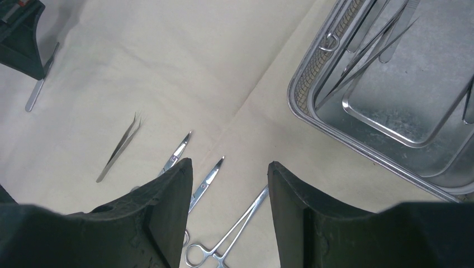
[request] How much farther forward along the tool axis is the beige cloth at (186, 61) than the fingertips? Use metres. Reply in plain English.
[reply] The beige cloth at (186, 61) lies ahead of the gripper tips, along the gripper axis, by 0.202m.
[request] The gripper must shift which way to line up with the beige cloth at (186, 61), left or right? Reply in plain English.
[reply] In this image, the beige cloth at (186, 61) sits on the gripper's left.
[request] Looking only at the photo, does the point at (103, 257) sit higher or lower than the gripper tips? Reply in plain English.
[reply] The point at (103, 257) is lower in the photo.
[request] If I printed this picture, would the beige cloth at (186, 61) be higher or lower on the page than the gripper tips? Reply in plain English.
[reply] The beige cloth at (186, 61) is higher in the picture.
